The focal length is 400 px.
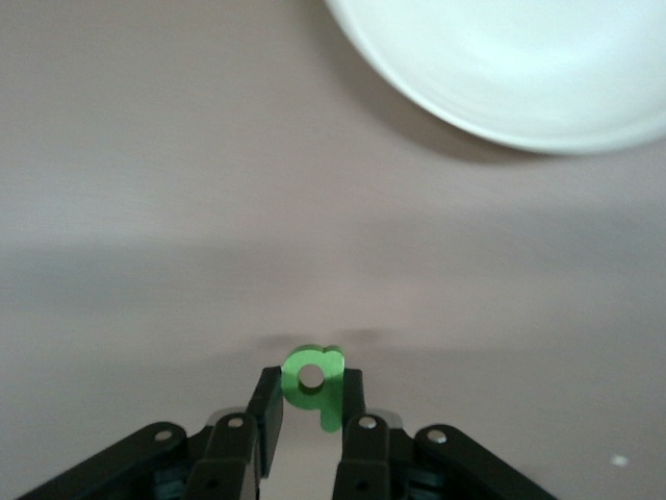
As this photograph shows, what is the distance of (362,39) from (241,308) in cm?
12.6

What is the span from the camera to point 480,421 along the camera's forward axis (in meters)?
0.194

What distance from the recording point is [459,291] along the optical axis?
189mm

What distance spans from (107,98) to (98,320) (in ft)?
0.339

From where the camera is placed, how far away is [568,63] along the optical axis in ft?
0.565

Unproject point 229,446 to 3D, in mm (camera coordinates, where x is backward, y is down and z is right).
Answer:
(-106, 51, -28)

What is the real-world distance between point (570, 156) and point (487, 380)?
11.2 cm

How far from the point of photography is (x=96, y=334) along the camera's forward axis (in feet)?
0.627

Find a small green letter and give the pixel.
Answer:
(312, 377)

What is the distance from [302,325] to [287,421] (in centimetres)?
4.8

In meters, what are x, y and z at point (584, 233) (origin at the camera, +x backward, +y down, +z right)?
(-0.188, -0.010, 0.116)

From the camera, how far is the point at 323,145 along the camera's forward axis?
18.4 cm

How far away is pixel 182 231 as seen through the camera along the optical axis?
187mm

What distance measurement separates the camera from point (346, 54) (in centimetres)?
18.1

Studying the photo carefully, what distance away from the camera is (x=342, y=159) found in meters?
0.185
